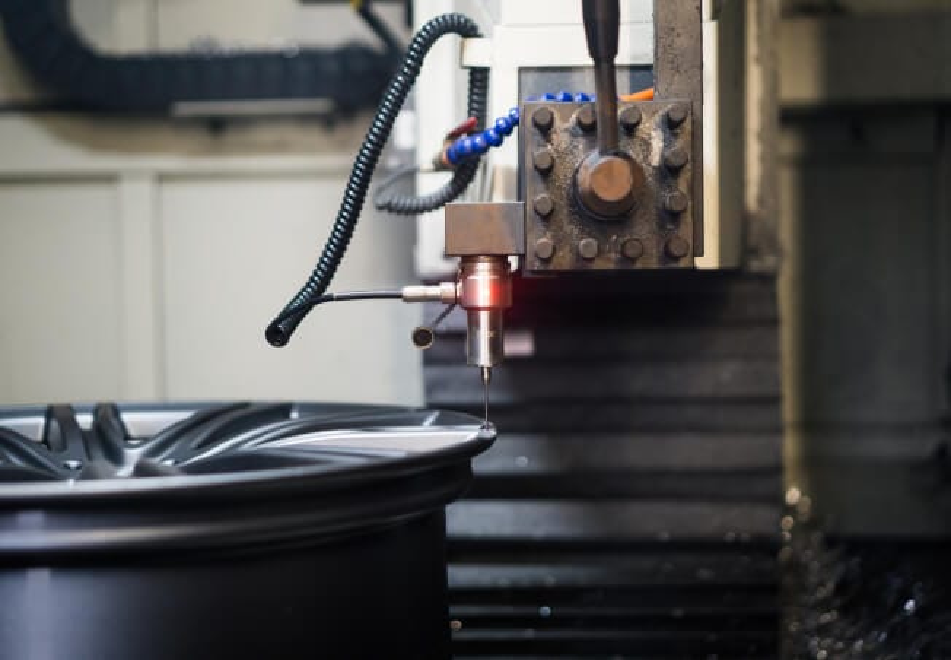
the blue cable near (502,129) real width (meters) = 0.013
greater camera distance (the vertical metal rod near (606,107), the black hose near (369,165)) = black hose
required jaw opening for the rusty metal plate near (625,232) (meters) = 0.104
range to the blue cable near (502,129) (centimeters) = 101.7
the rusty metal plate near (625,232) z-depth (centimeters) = 94.6
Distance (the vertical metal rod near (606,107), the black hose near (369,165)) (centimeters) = 22.3
